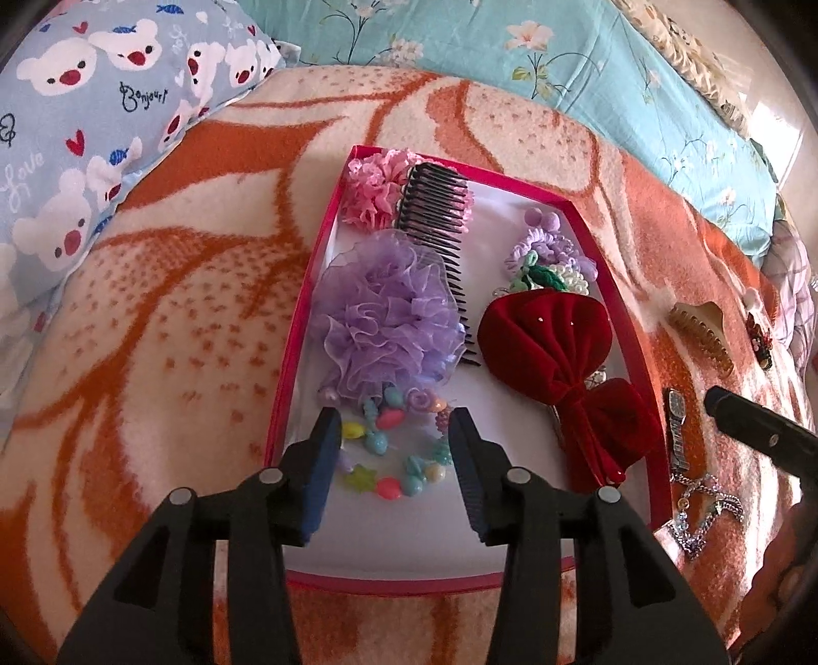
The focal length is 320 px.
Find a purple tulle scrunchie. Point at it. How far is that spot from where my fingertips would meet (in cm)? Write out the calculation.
Where the fingertips would meet: at (392, 416), depth: about 13.1 cm
Purple tulle scrunchie: at (384, 317), depth: about 13.2 cm
Ahead = object depth - fingertip depth = 13.2 - 13.1 = 0.1 cm
Right of the fingertips: about -0.3 cm
Down from the fingertips: about -4.2 cm
Total distance = sqrt(ahead^2 + right^2 + down^2) = sqrt(0.1^2 + (-0.3)^2 + (-4.2)^2) = 4.2 cm
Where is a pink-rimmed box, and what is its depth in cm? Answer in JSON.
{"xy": [413, 546], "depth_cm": 11.2}
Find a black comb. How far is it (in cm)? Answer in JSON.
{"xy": [433, 204], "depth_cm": 19.0}
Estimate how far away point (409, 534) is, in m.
0.114
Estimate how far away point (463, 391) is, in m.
0.158
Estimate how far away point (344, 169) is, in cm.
19.4
